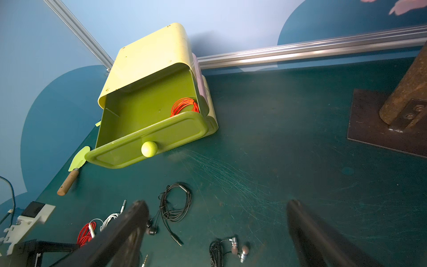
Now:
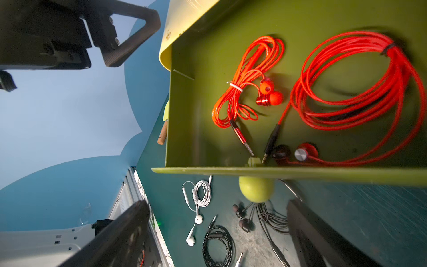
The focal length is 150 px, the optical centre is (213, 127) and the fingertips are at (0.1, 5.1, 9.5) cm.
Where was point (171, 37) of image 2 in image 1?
[109, 90]
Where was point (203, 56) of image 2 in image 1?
[127, 105]
